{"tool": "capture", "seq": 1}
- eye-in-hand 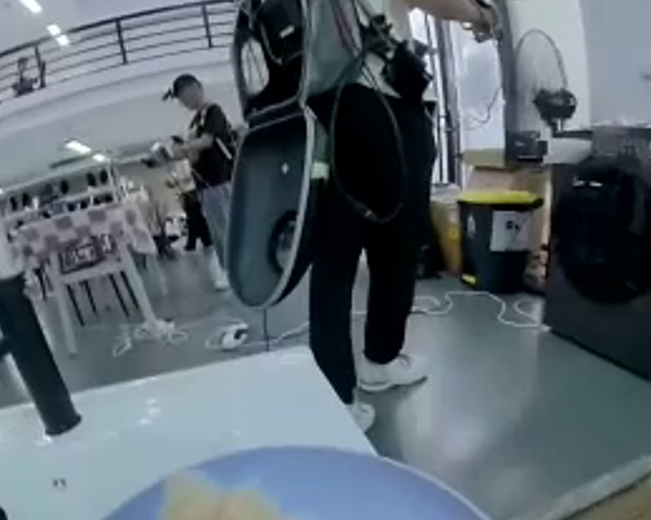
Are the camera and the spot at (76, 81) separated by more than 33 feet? No.
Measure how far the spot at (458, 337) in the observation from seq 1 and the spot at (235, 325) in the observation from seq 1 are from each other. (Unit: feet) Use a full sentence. The estimated distance from the spot at (235, 325) in the observation from seq 1 to the spot at (458, 337) in the observation from seq 1 is 3.5 feet.
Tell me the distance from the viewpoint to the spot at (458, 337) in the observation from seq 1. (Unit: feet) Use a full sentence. The spot at (458, 337) in the observation from seq 1 appears at a camera distance of 5.2 feet.
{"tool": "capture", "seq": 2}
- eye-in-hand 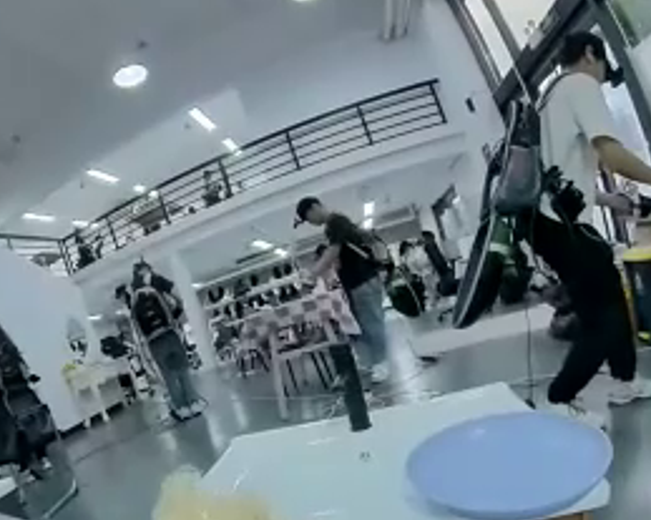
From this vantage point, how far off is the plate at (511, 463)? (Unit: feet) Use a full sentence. The distance from the camera to the plate at (511, 463) comes out to 1.4 feet.
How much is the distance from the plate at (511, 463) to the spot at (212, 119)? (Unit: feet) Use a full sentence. From the plate at (511, 463) to the spot at (212, 119) it is 20.4 feet.
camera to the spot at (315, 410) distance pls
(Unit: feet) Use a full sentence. The camera is separated from the spot at (315, 410) by 7.7 feet.
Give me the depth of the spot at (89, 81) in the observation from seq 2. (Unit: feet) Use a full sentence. The spot at (89, 81) in the observation from seq 2 sits 15.5 feet from the camera.
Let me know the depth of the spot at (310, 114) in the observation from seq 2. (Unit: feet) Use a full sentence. The spot at (310, 114) in the observation from seq 2 lies at roughly 19.6 feet from the camera.
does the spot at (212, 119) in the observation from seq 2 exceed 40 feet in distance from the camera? No.
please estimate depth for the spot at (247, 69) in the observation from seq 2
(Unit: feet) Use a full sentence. The spot at (247, 69) in the observation from seq 2 appears at a camera distance of 18.2 feet.
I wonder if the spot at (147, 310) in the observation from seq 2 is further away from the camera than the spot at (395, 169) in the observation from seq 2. No.
